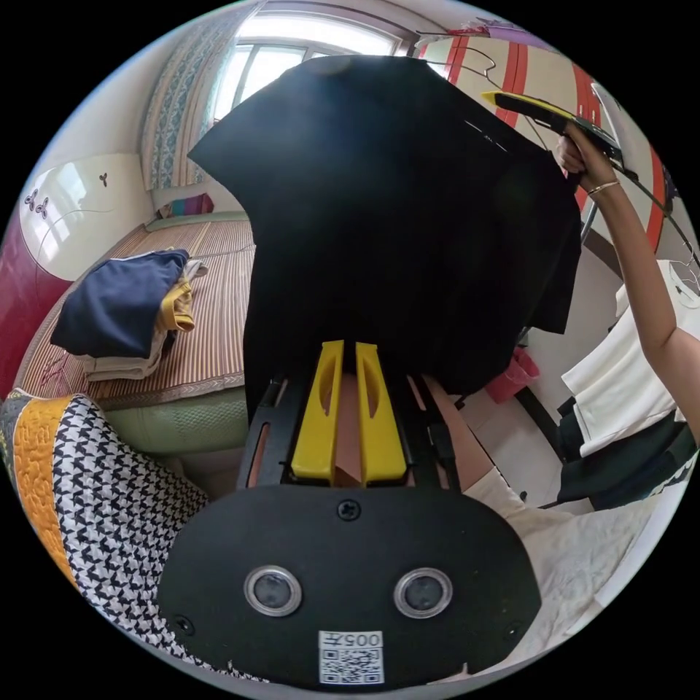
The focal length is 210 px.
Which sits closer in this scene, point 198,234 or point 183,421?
point 183,421

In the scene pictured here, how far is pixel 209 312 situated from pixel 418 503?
676 millimetres

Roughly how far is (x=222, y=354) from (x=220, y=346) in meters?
0.03

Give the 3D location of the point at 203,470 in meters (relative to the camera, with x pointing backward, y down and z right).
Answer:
(-0.604, 0.464, -0.586)

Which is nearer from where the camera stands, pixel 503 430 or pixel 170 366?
pixel 170 366

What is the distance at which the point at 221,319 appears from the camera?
0.52m

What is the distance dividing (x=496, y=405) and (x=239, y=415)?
1.75 meters

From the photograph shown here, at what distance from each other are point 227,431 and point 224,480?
481 millimetres

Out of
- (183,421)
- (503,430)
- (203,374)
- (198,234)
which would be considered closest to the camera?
(183,421)

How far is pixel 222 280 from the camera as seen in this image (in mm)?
648

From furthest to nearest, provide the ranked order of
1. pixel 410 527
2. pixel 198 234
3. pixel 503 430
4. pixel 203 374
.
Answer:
pixel 503 430 > pixel 198 234 > pixel 203 374 > pixel 410 527

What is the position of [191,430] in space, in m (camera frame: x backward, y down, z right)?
(-0.345, 0.167, -0.348)

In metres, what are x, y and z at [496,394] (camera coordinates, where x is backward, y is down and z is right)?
(-1.365, 0.327, 1.142)

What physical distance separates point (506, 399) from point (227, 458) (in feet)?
6.17

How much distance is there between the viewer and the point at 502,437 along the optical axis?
3.908ft

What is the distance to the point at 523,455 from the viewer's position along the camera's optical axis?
1112mm

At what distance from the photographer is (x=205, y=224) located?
1.12 meters

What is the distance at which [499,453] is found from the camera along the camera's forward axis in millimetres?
1106

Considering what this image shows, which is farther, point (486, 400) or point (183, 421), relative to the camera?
point (486, 400)

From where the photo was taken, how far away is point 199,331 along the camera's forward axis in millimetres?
473

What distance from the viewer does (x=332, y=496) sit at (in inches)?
1.91

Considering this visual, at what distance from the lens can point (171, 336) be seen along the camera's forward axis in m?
0.42

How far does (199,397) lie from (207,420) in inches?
2.06
